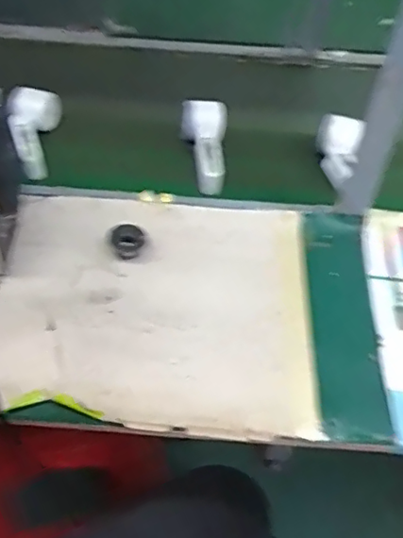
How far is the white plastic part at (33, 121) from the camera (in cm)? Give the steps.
Endpoints: (46, 90), (29, 179)
True size ≈ 13.7 cm
Apparent size = √((46 - 29)² + (179 - 90)²) = 91 px
Focal length ≈ 580 px
Distance = focal length × true size / apparent size = 580 × 13.7 / 91 = 87.3 cm
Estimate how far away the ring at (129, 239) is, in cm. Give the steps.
Endpoints: (127, 223), (127, 260)
True size ≈ 4.5 cm
Apparent size = 260 - 223 = 37 px
Distance = focal length × true size / apparent size = 580 × 4.5 / 37 = 70.5 cm
